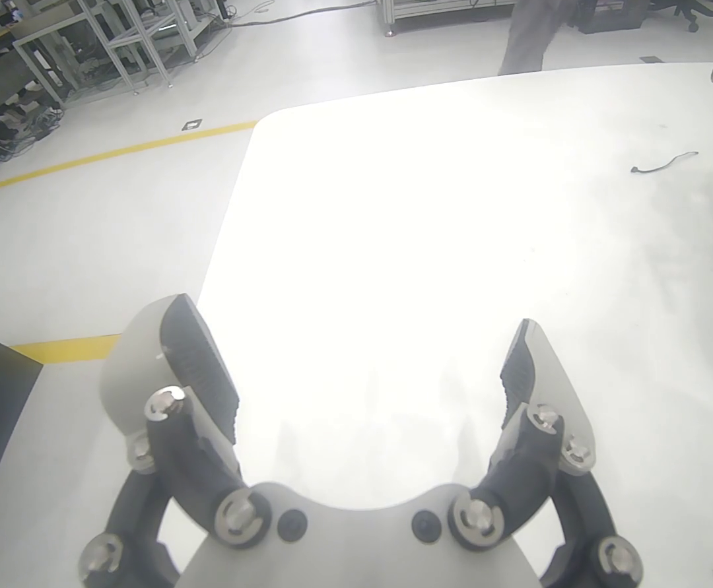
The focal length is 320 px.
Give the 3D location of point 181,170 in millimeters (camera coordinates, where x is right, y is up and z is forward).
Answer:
(-1032, 726, 1868)

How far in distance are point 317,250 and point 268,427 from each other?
16.3 centimetres

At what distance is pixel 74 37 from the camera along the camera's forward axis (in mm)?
3006

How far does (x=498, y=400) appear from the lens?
0.644ft

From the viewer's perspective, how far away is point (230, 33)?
3393 millimetres

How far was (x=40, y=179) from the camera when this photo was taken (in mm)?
2192

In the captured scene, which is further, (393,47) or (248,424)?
(393,47)

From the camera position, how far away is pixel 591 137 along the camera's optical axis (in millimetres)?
350

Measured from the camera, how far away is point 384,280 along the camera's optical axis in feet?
0.89

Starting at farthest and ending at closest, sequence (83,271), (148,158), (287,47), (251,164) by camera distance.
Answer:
(287,47)
(148,158)
(83,271)
(251,164)

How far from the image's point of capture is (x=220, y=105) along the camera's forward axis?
2294 millimetres

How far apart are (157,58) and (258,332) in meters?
3.48

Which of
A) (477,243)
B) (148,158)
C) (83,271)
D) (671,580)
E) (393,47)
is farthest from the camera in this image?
(393,47)

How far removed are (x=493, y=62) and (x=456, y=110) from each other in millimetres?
2178

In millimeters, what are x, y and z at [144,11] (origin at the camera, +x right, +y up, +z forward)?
(-2004, 2672, 2863)

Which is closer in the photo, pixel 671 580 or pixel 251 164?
pixel 671 580

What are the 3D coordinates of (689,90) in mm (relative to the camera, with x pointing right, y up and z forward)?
(464, 286, 390)

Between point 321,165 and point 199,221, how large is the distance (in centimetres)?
139.0

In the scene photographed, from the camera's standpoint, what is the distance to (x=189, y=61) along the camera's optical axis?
305.6cm

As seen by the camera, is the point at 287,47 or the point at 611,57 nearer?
the point at 611,57

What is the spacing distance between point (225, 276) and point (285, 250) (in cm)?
6.2

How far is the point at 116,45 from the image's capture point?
8.300 ft

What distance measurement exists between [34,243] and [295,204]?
88.36 inches
